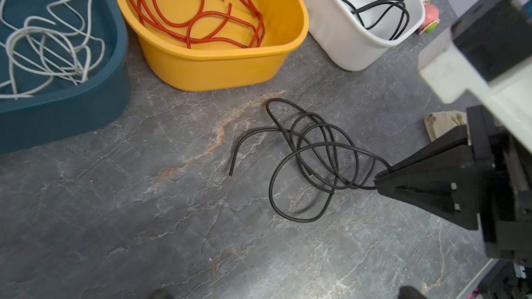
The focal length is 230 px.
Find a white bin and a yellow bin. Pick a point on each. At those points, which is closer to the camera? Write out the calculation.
White bin: pixel (344, 42), depth ≈ 28.0 cm
Yellow bin: pixel (219, 70), depth ≈ 20.0 cm
Depths: 20.0 < 28.0
Closer to the camera: yellow bin
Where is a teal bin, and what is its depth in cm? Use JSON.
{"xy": [42, 115], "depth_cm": 13.7}
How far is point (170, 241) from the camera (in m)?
0.190
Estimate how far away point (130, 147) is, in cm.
19.8
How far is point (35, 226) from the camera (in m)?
0.163
